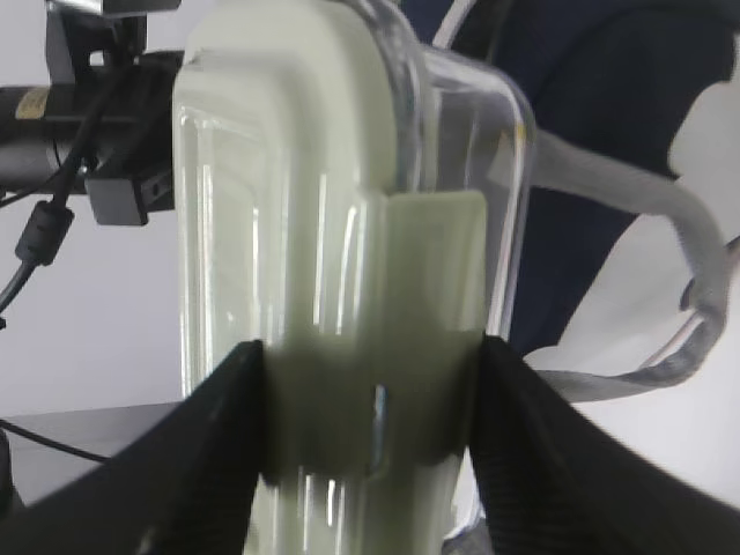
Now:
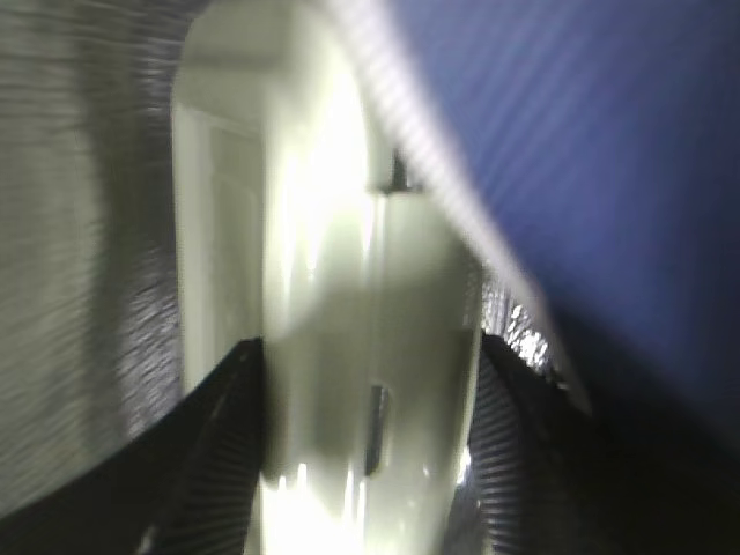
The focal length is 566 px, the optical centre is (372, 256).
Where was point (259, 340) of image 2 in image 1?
on the gripper
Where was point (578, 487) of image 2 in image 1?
on the gripper
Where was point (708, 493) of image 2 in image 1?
on the gripper
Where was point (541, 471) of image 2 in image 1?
on the gripper
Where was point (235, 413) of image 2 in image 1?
on the gripper
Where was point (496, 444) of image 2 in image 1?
on the gripper
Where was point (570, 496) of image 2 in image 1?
on the gripper
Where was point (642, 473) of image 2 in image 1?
on the gripper
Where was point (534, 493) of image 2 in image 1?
on the gripper
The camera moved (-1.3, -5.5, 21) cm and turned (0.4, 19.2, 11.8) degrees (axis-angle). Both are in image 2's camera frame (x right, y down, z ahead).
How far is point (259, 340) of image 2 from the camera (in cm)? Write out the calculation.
Match in image 1: it moves with the camera, so can't triangulate
Depth by eye ~ 11.4 cm
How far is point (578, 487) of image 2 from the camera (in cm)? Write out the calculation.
Match in image 1: it moves with the camera, so can't triangulate
Depth by eye ~ 6.8 cm
